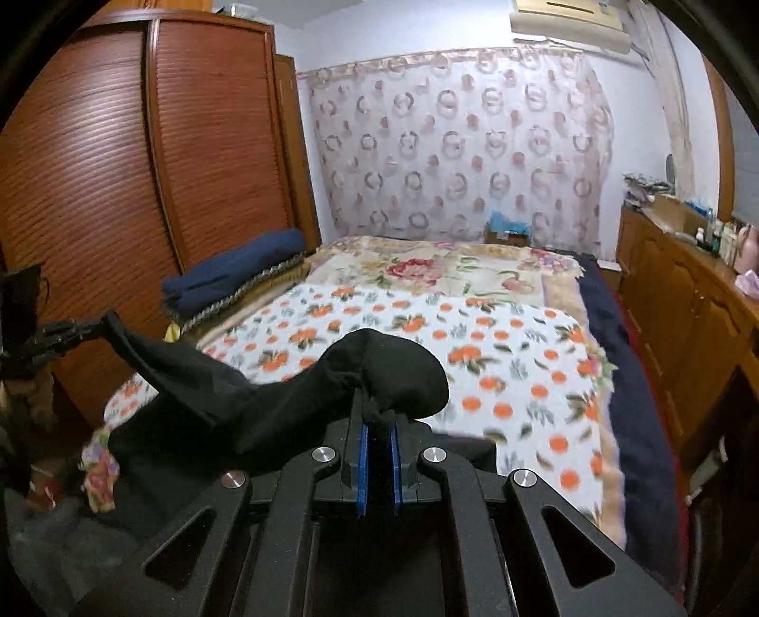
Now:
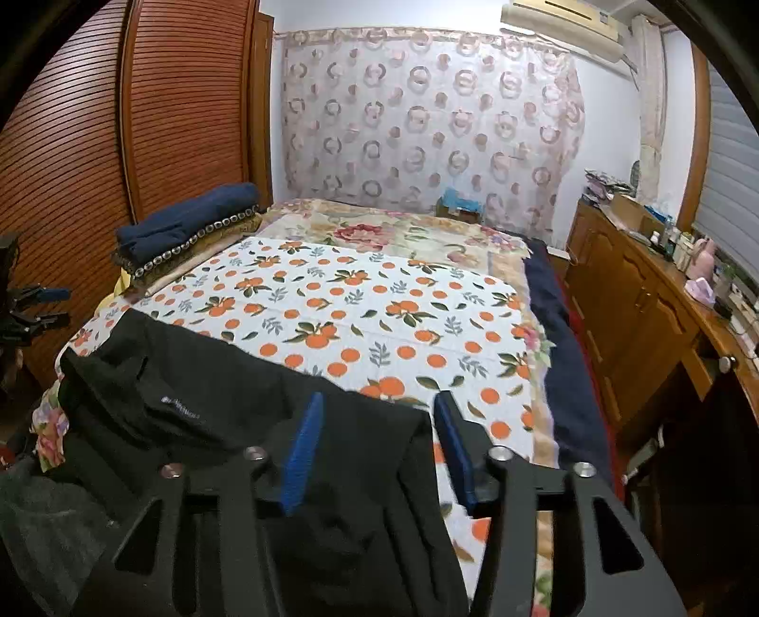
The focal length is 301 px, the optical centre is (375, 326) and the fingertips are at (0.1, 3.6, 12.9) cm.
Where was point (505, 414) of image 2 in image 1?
[574, 462]
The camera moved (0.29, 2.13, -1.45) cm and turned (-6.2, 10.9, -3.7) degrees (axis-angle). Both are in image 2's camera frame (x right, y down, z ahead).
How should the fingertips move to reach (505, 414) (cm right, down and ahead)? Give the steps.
Match in image 1: (574, 462)
Lens distortion: too large to triangulate
Depth ≈ 24.2 cm
Right of the camera ≈ 11.6 cm
Down from the camera ≈ 7.9 cm
From the fingertips = (right, down, depth) − fingertips = (11.6, 7.9, 24.2) − (0.1, 3.6, 12.9) = (11.5, 4.3, 11.3) cm
Between the fingers? no
